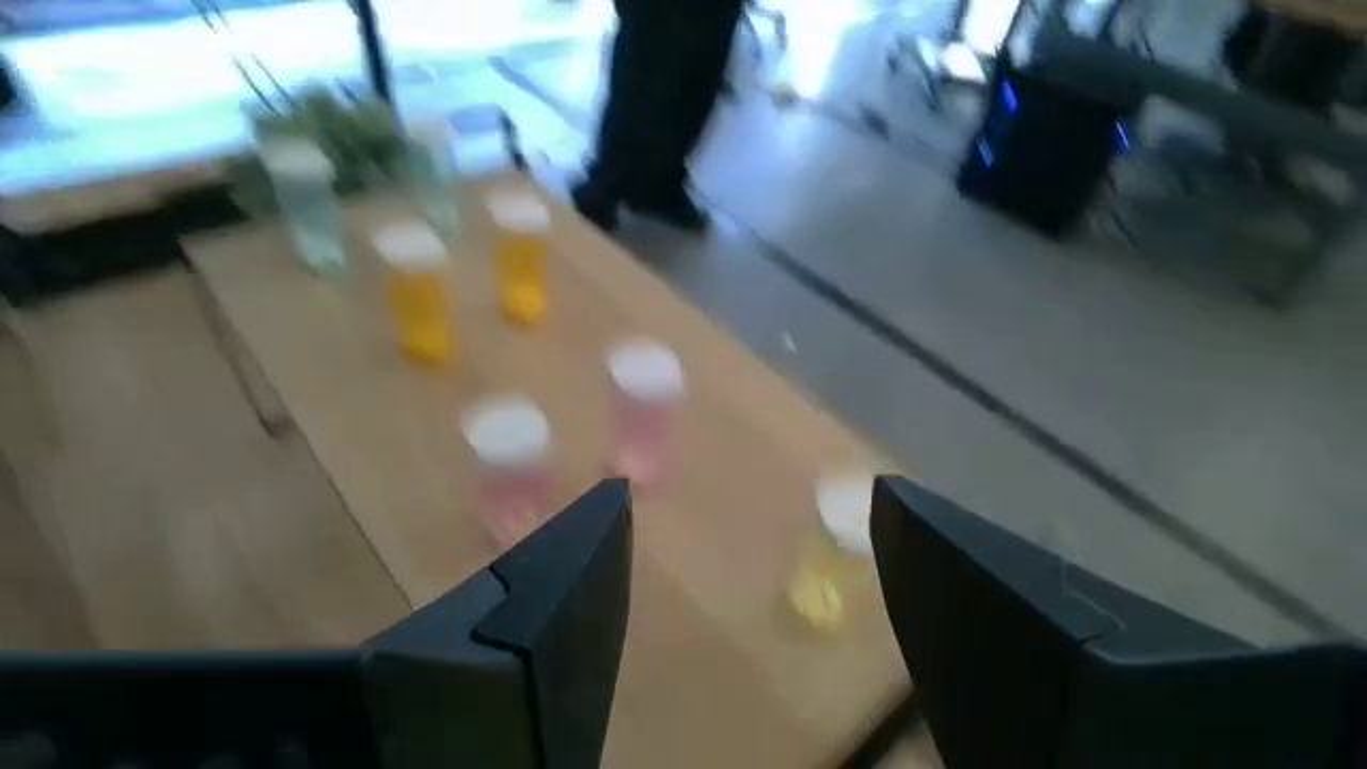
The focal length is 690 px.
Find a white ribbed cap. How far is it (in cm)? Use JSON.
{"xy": [411, 246], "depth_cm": 28.7}
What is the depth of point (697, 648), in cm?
24.3
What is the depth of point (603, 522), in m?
0.087
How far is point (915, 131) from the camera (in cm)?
311.6
